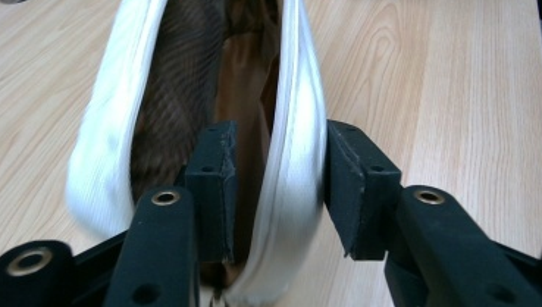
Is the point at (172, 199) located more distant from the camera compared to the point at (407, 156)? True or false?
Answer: False
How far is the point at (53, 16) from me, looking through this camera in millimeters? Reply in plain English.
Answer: From where the picture was taken, the point at (53, 16) is about 320 millimeters away.
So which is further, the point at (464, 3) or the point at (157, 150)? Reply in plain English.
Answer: As for the point at (464, 3) and the point at (157, 150), the farther away is the point at (464, 3).
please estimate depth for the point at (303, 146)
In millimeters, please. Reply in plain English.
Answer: Looking through the camera, the point at (303, 146) is about 96 millimeters away.
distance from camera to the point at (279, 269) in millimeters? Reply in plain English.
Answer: The distance between the lens and the point at (279, 269) is 99 millimeters.
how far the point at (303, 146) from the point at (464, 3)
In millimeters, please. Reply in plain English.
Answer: The point at (303, 146) and the point at (464, 3) are 296 millimeters apart.
